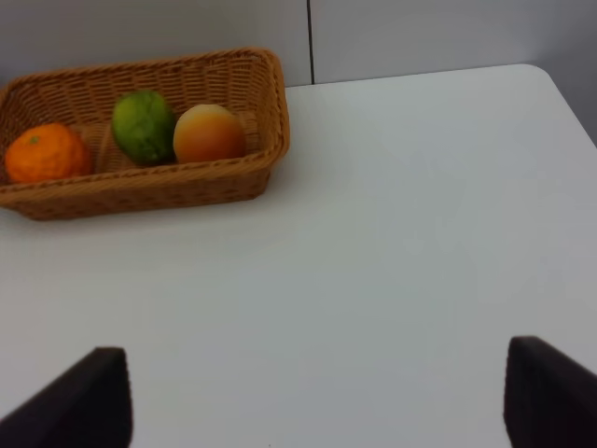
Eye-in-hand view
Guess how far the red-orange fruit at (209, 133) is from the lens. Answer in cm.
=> Its depth is about 52.1 cm.
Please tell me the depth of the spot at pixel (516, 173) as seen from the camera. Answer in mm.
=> Roughly 558 mm.
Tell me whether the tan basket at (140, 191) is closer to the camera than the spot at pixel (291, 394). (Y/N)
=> N
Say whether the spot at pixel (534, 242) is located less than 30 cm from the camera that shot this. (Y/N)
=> N
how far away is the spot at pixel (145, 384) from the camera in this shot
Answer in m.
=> The spot at pixel (145, 384) sits about 0.424 m away.
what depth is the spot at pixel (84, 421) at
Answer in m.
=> 0.098 m.
